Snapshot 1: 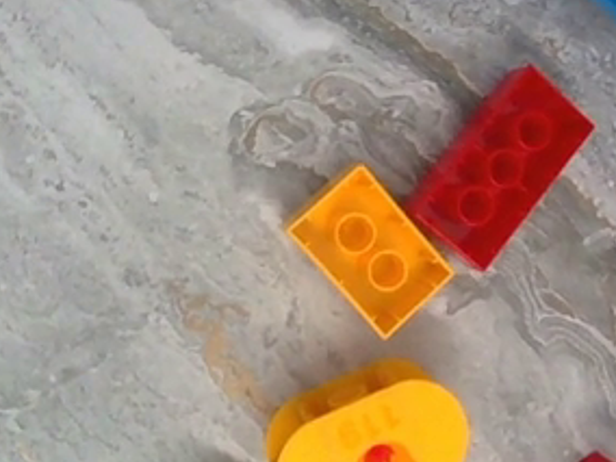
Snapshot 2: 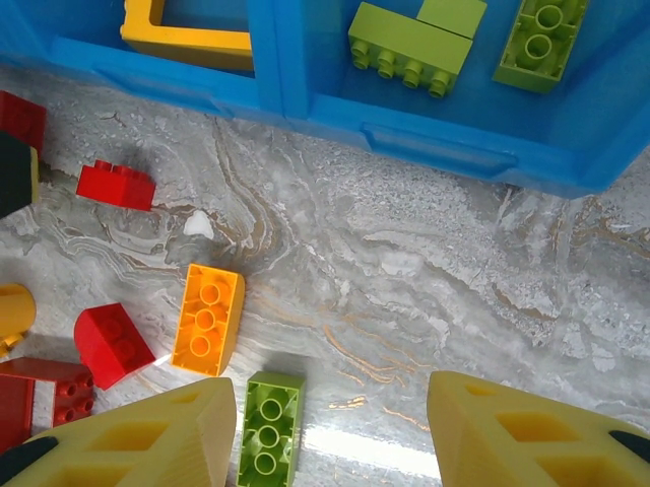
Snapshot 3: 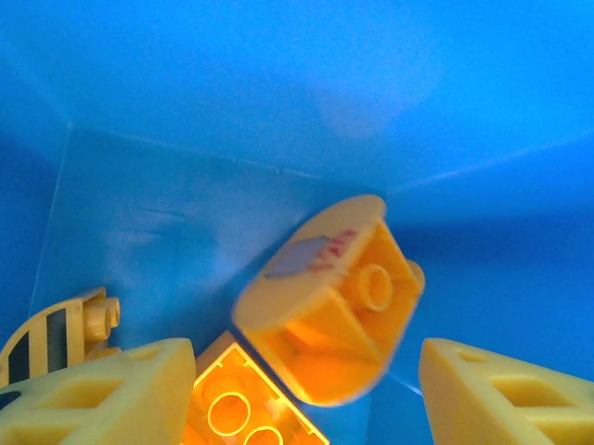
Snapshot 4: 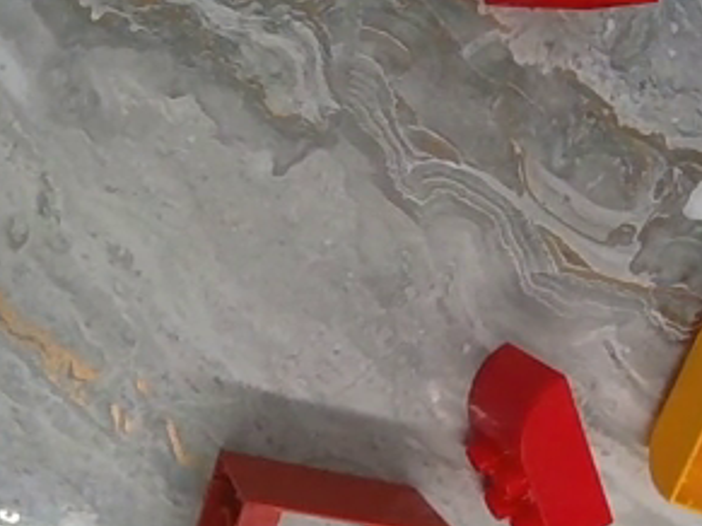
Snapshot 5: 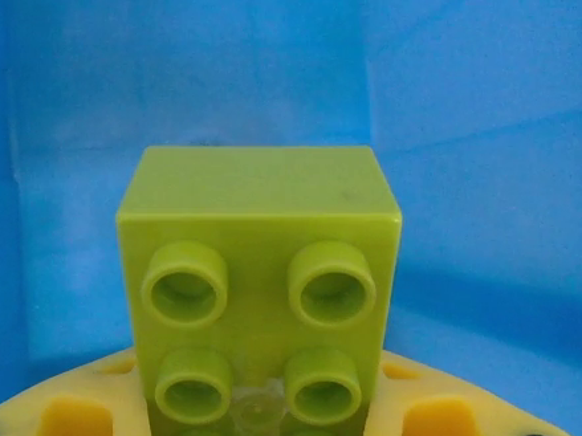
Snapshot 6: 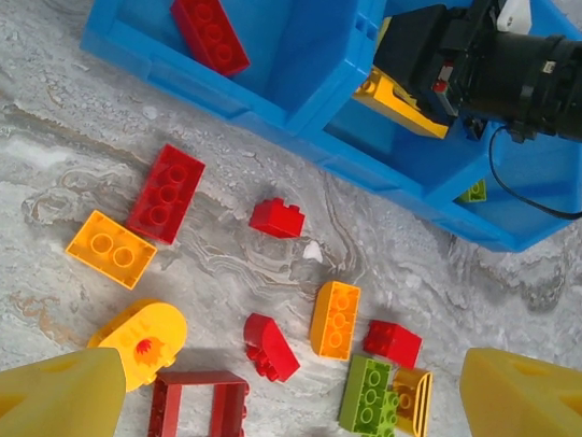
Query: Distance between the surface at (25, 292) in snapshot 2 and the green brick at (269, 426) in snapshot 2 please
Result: 199mm
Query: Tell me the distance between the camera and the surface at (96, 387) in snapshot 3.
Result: 71mm
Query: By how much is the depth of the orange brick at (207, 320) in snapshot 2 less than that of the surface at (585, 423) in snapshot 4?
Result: 42mm
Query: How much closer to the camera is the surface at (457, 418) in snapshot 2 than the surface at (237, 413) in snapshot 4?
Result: 172mm
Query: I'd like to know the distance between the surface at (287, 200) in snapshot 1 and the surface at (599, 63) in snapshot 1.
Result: 125mm
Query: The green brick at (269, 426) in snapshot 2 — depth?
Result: 230mm
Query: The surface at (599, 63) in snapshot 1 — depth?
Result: 301mm
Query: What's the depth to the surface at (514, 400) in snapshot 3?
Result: 71mm
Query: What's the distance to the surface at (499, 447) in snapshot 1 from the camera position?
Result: 306mm
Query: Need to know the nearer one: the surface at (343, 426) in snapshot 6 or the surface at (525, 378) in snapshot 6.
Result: The surface at (525, 378) in snapshot 6
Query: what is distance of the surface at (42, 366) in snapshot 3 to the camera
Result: 117mm
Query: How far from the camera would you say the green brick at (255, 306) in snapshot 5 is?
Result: 61mm
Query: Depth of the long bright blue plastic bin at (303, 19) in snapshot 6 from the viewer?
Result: 344mm
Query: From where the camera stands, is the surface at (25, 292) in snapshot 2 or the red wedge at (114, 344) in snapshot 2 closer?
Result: The red wedge at (114, 344) in snapshot 2
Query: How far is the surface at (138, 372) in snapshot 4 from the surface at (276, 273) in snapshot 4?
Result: 42mm
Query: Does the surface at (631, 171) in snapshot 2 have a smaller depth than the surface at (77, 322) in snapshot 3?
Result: No
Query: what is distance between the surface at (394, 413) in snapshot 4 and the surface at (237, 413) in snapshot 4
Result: 44mm
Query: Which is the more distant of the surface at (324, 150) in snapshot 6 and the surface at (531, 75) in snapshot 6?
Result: The surface at (324, 150) in snapshot 6
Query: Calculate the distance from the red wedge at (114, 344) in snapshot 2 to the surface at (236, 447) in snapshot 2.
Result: 101mm
